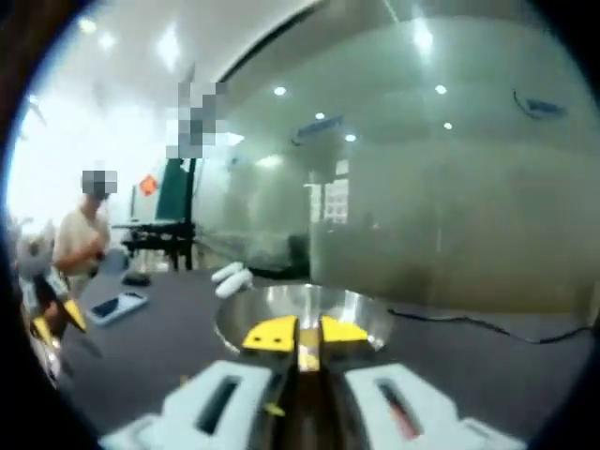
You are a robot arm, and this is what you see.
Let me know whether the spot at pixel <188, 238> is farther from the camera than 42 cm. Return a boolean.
true
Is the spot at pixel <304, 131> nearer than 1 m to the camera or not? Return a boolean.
true
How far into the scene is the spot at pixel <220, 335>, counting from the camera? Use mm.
Roughly 147 mm.
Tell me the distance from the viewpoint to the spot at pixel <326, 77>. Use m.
I'd say 0.592 m.
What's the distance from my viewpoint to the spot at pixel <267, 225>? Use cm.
I'd estimate 83.0 cm.
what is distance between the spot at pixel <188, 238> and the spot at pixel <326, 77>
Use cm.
Around 88.7 cm.
